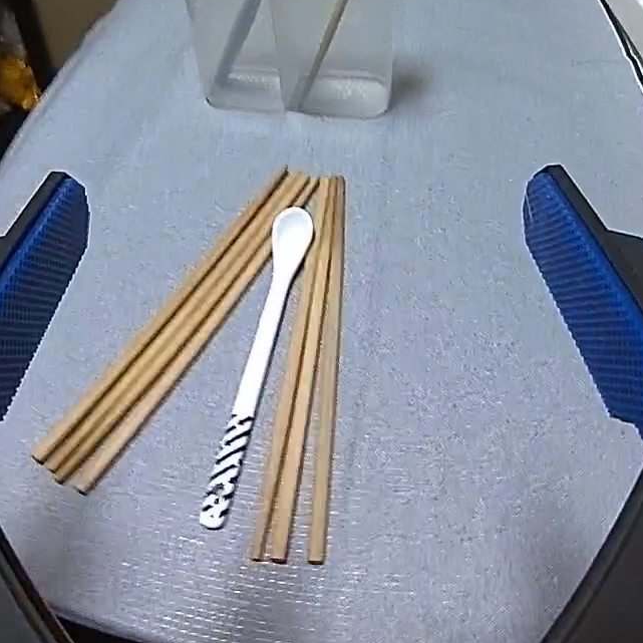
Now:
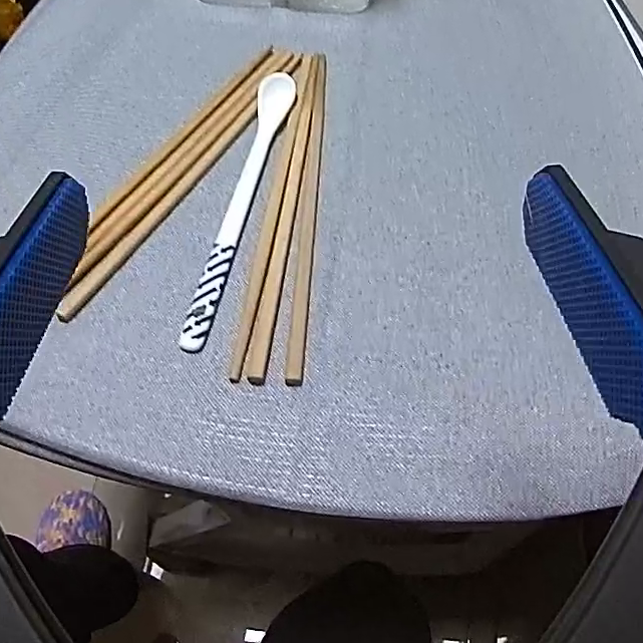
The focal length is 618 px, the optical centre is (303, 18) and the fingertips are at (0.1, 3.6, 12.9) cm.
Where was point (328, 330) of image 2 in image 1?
[350, 506]
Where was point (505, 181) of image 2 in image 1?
[534, 319]
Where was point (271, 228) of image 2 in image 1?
[290, 392]
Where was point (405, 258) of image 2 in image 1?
[430, 424]
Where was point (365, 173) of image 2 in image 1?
[388, 325]
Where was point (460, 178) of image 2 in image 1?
[489, 327]
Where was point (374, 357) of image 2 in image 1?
[397, 534]
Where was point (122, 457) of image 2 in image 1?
[149, 631]
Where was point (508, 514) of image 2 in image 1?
out of view
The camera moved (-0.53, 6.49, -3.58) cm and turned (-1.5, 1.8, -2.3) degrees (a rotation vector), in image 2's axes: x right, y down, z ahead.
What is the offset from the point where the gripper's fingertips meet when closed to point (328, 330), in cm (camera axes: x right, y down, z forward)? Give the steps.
Same point in image 1: (350, 506)
Lens distortion: too large to triangulate
Estimated depth: about 23.7 cm
Right of the camera: about 1.1 cm
Down from the camera: about 13.2 cm
Offset = (right, down, depth) - fingertips = (1.1, 13.2, 23.7) - (0.1, 3.6, 12.9) = (1.0, 9.6, 10.8) cm
Would closing now pinch that exact spot? no
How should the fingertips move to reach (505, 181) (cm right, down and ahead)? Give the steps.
Same point in image 1: (534, 319)
Lens distortion: too large to triangulate
Estimated depth: about 30.9 cm
Right of the camera: about 10.8 cm
Down from the camera: about 8.7 cm
Offset = (right, down, depth) - fingertips = (10.8, 8.7, 30.9) - (0.1, 3.6, 12.9) = (10.7, 5.1, 18.0) cm
Would closing now pinch that exact spot? no
